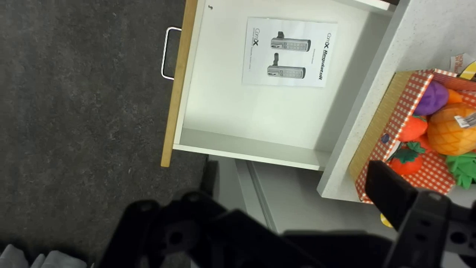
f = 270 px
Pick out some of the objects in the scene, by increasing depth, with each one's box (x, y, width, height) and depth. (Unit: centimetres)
- red checkered basket: [349, 69, 127, 134]; 48.4 cm
- purple toy eggplant: [414, 81, 35, 35]; 48.5 cm
- orange toy pineapple: [427, 103, 49, 53]; 49.7 cm
- orange toy carrot: [447, 89, 16, 15]; 50.5 cm
- red toy tomato: [398, 115, 30, 27]; 51.1 cm
- red toy tomato: [410, 134, 23, 19]; 56.2 cm
- red toy tomato: [389, 149, 34, 26]; 56.6 cm
- white instruction leaflet: [242, 17, 95, 70]; 63.3 cm
- white open drawer: [161, 0, 273, 201]; 67.4 cm

